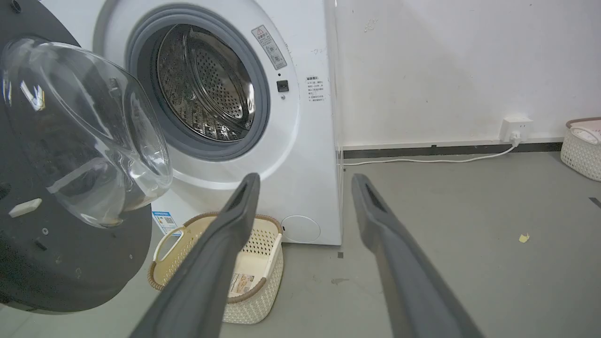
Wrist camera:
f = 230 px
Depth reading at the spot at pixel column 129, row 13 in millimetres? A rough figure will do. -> 464
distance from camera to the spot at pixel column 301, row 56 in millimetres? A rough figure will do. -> 410
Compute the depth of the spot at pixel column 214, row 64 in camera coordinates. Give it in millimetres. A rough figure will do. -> 791
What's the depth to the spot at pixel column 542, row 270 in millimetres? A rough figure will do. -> 533
